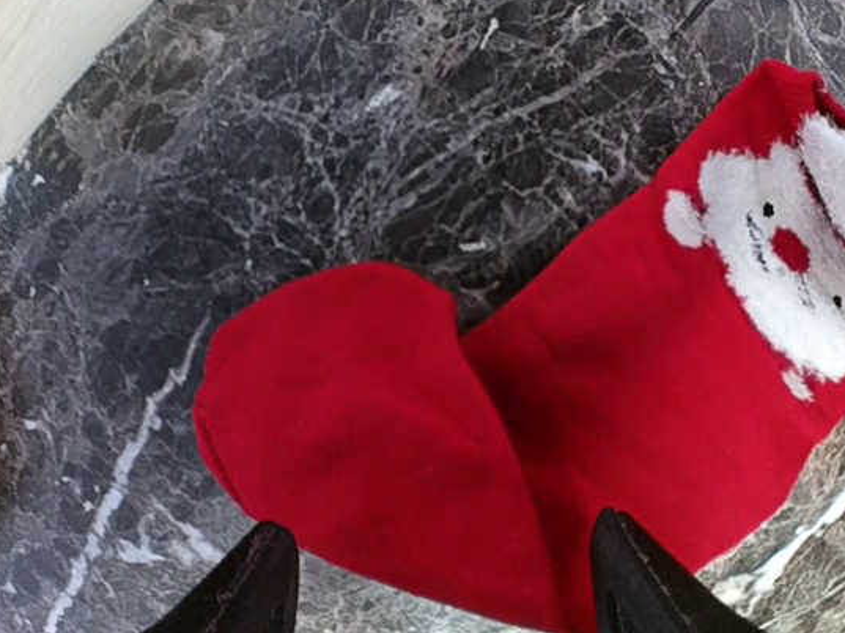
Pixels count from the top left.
To be in line with the sock at (663,378), the fingertips should slide 4.6 centimeters to the right.
In the camera picture, the jaws need to travel toward the sock at (663,378) by going up.
